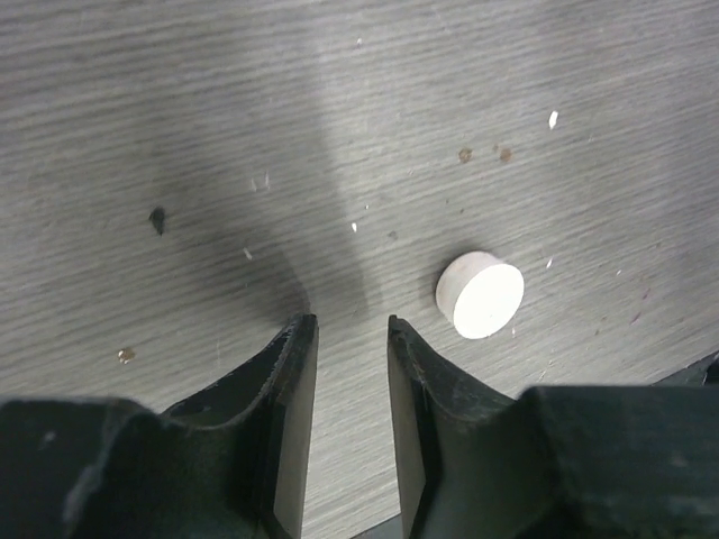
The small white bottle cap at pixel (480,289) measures 1.2 in across.
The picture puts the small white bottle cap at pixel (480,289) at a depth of 6.3 in.
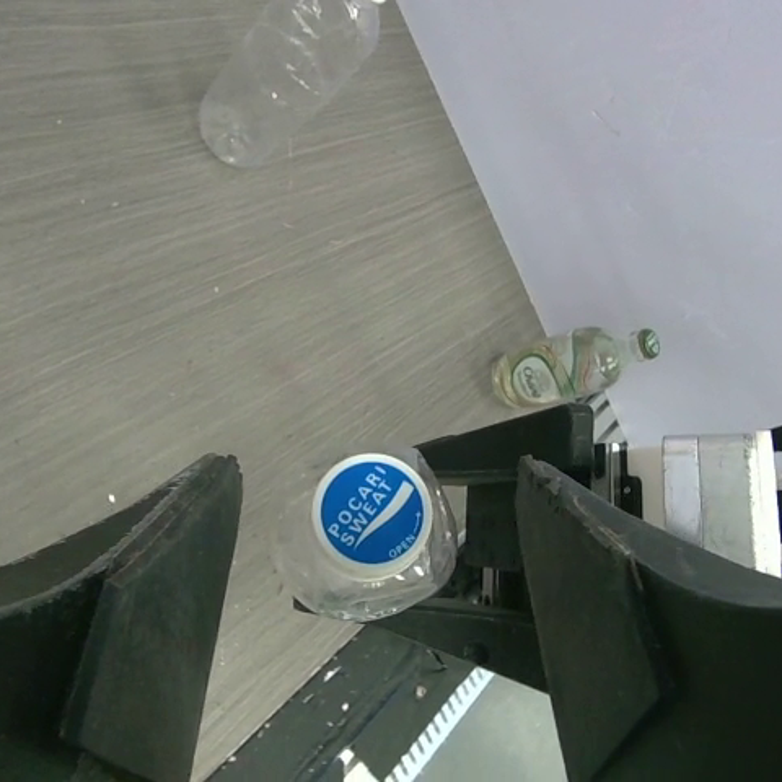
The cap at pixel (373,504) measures 1.2 in across.
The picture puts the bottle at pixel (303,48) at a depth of 16.3 in.
